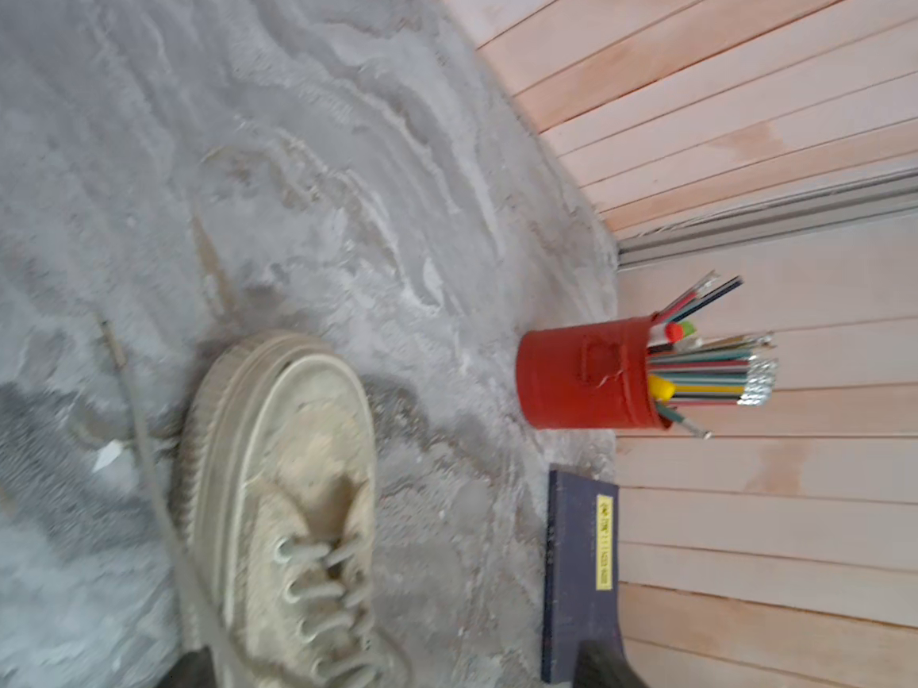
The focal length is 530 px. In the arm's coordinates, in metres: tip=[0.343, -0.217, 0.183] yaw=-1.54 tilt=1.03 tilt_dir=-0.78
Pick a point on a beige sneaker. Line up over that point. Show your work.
Beige sneaker: pixel (275, 487)
Spot straight below the gripper: (54, 561)
Error right in the picture ≈ 0.064 m
Error up in the picture ≈ 0.024 m
Picture right, in the arm's axes = (cos(yaw), sin(yaw)) = (cos(-1.54), sin(-1.54)) = (0.031, -1.000)
Picture up, in the arm's axes = (-sin(yaw), cos(yaw)) = (1.000, 0.031)
Move = error right * picture right + error up * picture up = 0.064 * (0.031, -1.000) + 0.024 * (1.000, 0.031) = (0.026, -0.063) m
Target = tip + move = (0.343, -0.217) + (0.026, -0.063) = (0.369, -0.280) m
Distance to move = sqrt(0.026^2 + (-0.063)^2) = 0.068 m
Already lined up (within 0.02 m)? 0.068 >= 0.02, so no
